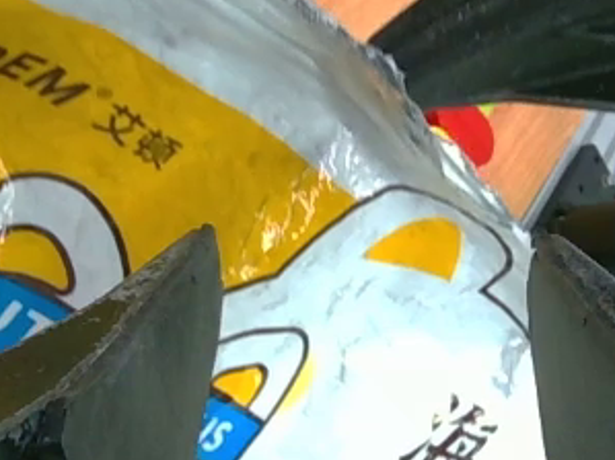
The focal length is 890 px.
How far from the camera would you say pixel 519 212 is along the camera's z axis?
25.82 inches

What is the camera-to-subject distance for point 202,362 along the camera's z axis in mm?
135

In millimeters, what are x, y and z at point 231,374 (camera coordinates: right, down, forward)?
(-17, 32, 209)

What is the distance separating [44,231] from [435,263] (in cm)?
8.5

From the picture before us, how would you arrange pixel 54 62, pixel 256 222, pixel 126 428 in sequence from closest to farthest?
pixel 126 428, pixel 54 62, pixel 256 222

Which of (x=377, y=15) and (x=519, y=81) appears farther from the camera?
(x=377, y=15)

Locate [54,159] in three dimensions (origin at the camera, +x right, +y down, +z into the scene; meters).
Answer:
(-0.047, -0.014, 0.170)

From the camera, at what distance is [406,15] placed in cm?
15.9

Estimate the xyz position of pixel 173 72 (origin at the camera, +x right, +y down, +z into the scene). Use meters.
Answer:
(-0.023, -0.028, 0.156)

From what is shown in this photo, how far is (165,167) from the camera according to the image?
17.3 cm

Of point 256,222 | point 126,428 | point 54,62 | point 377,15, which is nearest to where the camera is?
point 126,428

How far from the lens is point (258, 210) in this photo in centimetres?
18.1

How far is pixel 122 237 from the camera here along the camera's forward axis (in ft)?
0.593

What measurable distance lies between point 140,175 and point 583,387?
0.097 m

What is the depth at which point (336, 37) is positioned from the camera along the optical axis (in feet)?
0.506

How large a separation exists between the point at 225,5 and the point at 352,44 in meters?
0.023

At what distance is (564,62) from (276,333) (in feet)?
0.293

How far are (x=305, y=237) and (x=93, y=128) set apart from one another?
4.9 cm

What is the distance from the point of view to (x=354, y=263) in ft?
0.647

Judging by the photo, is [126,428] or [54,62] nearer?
[126,428]

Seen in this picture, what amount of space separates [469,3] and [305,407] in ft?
0.372

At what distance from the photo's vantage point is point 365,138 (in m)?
0.173

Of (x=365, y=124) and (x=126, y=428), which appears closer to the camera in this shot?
(x=126, y=428)
